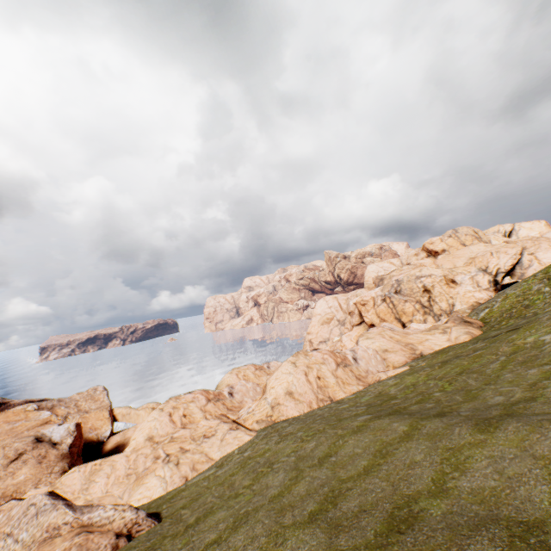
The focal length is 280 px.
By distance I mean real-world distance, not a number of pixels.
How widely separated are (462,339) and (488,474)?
35.4 metres

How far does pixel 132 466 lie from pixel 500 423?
24.6 meters

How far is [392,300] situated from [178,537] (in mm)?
61535

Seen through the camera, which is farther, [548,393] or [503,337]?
[503,337]

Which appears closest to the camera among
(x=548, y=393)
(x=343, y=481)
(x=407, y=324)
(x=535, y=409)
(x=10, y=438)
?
(x=343, y=481)

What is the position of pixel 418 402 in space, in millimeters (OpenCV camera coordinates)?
(9618, 8520, 18484)

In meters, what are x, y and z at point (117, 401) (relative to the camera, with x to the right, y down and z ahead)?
(-45.55, 36.37, 79.44)

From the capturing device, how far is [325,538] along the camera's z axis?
26.2 ft

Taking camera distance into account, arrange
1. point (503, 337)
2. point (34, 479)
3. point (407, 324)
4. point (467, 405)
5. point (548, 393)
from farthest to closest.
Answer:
point (407, 324) > point (34, 479) > point (503, 337) > point (467, 405) > point (548, 393)

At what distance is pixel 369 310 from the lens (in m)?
70.1

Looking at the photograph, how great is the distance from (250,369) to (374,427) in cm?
4533

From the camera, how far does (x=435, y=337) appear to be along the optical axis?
4284 cm

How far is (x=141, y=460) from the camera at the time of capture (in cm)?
2192

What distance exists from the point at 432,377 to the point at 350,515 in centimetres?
1904

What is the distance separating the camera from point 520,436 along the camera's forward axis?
9547mm

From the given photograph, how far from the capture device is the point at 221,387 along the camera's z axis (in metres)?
53.1

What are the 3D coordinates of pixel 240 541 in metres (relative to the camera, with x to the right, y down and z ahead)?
(-1.24, 9.49, 9.81)

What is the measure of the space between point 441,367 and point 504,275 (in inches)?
1835

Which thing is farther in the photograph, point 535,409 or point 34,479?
point 34,479

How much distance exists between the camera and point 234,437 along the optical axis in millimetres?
23500

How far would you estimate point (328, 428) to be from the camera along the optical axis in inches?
685

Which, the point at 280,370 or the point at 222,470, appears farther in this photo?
the point at 280,370

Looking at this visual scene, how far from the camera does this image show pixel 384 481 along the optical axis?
997 centimetres
